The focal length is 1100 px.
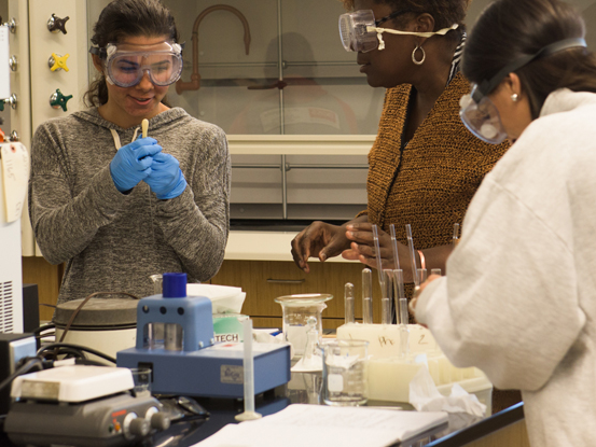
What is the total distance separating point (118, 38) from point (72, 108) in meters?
1.50

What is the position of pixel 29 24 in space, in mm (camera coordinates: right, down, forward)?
(-881, -655, 3608)

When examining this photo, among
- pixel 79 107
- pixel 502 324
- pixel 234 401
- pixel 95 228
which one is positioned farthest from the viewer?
pixel 79 107

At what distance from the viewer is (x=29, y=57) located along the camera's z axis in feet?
11.8

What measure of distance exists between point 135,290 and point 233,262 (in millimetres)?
1467

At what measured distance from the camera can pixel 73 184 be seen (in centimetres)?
228

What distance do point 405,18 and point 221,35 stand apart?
2.10 meters

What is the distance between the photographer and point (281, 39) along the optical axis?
13.5 feet

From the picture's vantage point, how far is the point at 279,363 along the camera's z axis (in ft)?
5.20

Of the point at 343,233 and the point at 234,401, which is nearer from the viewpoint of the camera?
the point at 234,401

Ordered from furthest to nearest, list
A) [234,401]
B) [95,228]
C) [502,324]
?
[95,228], [234,401], [502,324]

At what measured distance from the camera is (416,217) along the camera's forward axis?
2.14m

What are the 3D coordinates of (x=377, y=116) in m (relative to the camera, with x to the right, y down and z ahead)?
(0.29, -0.39, 3.98)

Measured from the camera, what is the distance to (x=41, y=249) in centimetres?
223

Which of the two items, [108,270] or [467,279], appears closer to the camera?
[467,279]

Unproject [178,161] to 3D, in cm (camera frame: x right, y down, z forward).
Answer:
(-25, -13, 225)

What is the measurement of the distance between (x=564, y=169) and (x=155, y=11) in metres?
1.23

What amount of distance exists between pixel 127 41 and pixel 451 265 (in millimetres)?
1143

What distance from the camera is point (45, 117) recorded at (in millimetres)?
3586

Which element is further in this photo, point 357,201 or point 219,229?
point 357,201

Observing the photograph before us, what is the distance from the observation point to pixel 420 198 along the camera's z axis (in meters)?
2.13

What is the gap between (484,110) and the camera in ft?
4.77

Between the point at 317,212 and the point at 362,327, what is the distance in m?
2.40
